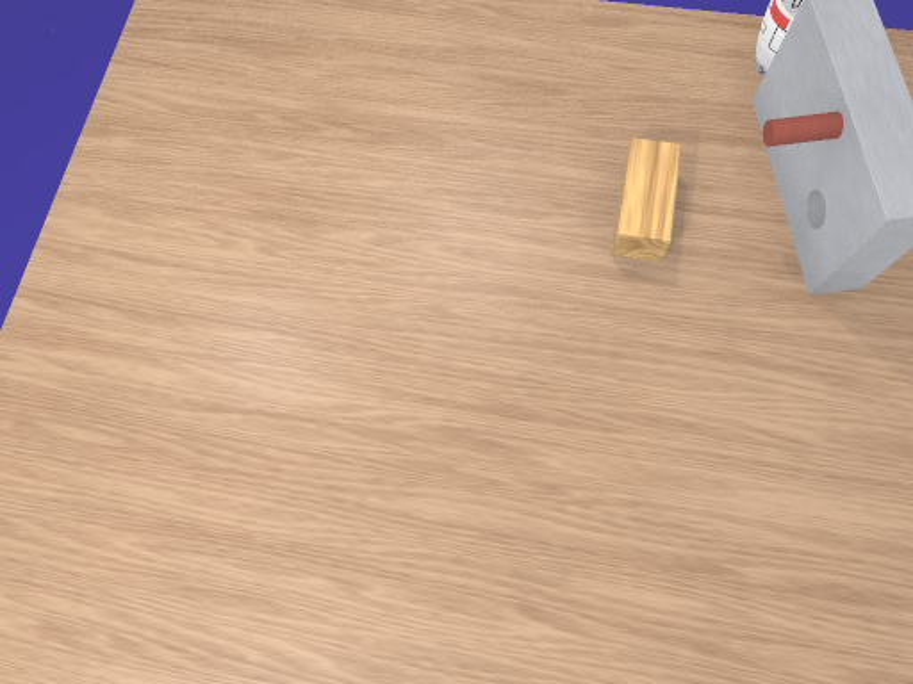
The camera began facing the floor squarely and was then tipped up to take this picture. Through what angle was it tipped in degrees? about 19 degrees
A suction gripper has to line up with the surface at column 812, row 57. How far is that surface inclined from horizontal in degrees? about 90 degrees
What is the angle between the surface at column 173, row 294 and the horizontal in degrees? about 0 degrees
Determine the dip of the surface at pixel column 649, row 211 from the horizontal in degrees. about 0 degrees
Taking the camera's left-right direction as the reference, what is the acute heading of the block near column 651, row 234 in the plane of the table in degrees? about 79 degrees
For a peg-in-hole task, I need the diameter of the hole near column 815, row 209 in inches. about 1.3 inches
